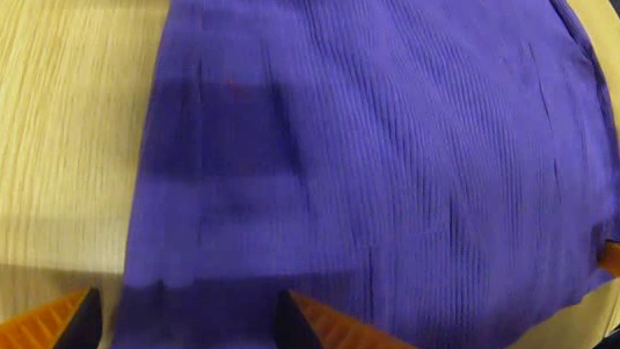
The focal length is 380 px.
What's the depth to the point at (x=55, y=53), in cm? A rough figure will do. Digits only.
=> 14
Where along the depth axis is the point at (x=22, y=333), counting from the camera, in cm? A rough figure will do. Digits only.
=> 7
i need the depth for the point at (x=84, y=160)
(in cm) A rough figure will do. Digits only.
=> 14
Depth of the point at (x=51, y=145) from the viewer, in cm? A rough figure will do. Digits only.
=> 13
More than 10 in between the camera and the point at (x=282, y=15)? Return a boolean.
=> false
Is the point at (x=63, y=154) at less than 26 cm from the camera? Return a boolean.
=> true
